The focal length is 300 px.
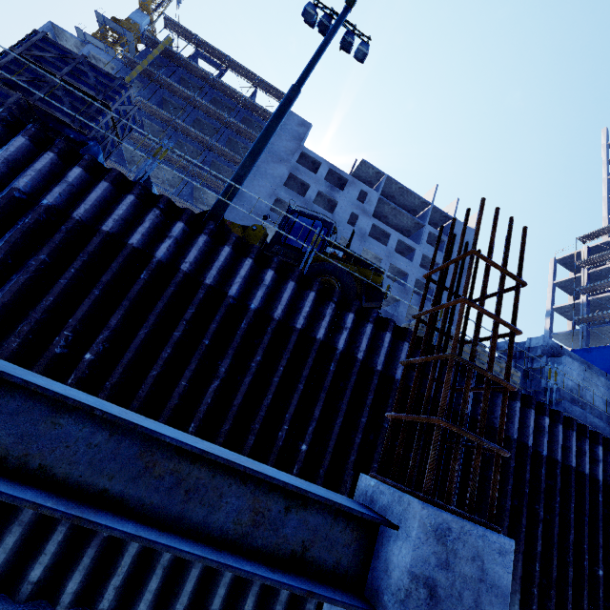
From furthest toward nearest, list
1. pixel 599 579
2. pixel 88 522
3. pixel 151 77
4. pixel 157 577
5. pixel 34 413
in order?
pixel 151 77
pixel 599 579
pixel 157 577
pixel 34 413
pixel 88 522

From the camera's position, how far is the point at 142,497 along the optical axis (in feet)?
4.42

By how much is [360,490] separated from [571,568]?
8.96 meters

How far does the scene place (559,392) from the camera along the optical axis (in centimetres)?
934

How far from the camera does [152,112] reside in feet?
105

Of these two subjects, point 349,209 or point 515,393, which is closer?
point 515,393

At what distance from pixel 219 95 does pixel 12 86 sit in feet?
118

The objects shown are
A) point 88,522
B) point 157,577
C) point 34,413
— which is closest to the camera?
point 88,522

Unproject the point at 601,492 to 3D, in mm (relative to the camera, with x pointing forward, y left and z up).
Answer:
(7844, -7635, -4817)

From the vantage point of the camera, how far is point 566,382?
9.49 meters

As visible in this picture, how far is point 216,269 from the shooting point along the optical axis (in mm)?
6012

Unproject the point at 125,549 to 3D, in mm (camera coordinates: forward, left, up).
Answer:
(4477, 2637, -3588)

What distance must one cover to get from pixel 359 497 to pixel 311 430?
4.06 m

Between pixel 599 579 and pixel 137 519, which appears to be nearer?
pixel 137 519

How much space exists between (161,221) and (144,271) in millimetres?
1122

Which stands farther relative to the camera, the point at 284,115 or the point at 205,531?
the point at 284,115

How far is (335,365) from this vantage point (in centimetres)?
632

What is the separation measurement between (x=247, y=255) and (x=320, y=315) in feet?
6.56

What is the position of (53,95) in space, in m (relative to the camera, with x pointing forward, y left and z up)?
(6.80, 5.60, 4.66)

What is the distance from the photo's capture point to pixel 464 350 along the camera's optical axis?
884 cm

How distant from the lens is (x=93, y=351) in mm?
4969

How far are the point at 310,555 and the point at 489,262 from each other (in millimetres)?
2108

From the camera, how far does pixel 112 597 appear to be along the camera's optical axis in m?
4.28
